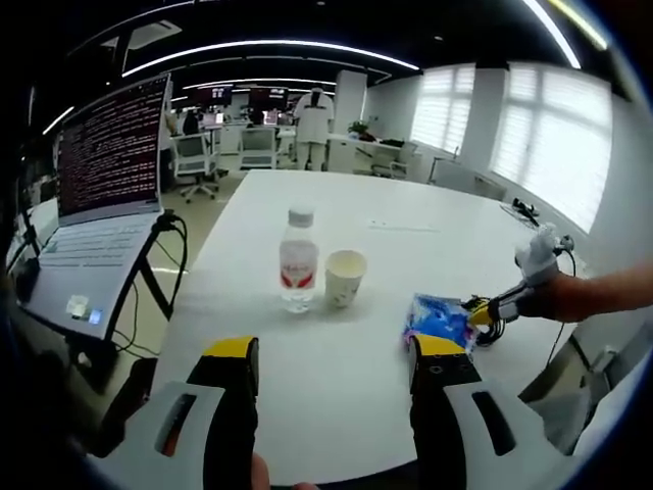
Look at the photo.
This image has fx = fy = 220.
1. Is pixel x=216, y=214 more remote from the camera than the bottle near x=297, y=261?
Yes
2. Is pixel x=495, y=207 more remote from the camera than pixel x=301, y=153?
No
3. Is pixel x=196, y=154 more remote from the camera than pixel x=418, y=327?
Yes
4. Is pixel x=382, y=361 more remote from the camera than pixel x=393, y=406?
Yes
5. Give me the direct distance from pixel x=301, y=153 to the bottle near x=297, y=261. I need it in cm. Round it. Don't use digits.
Two hundred seventy-seven centimetres
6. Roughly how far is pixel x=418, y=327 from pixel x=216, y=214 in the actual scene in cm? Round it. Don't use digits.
Two hundred thirty-seven centimetres
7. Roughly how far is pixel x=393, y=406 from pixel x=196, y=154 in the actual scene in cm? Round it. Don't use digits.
Two hundred seventy-seven centimetres
